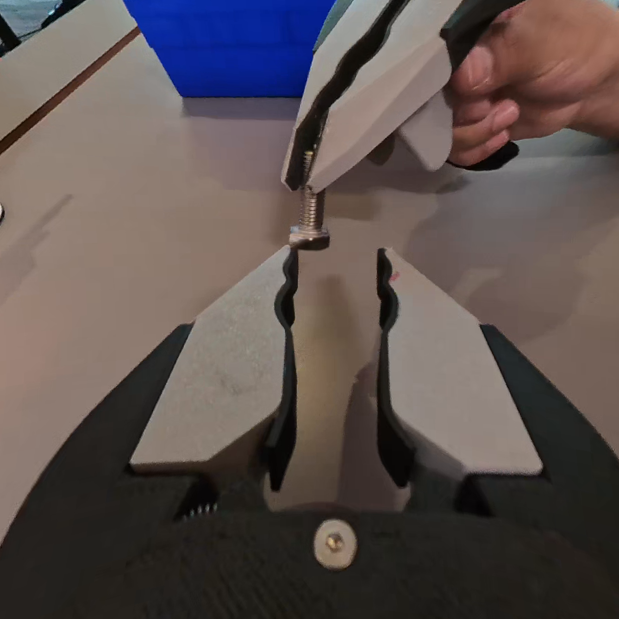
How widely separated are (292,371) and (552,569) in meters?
0.054

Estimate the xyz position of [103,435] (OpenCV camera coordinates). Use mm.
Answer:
(-37, 22, 73)

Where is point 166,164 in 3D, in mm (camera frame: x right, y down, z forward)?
(-124, -129, 332)

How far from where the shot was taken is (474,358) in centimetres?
8.2

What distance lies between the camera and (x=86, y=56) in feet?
1.582

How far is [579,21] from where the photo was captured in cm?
15.7

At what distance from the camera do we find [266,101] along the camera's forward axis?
0.364 m

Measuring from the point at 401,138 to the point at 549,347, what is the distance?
0.138 m

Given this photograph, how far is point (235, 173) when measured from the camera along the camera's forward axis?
1.019ft

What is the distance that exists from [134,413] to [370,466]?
5.23 inches

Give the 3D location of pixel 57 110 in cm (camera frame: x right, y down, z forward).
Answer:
(-27.0, -21.7, 41.4)

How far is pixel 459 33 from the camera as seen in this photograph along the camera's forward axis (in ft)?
0.371

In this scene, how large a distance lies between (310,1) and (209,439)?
330mm

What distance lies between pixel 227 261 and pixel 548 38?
0.216 m

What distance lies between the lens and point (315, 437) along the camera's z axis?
0.191 m

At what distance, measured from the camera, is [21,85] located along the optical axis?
1.519ft

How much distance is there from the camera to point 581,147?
0.863 ft
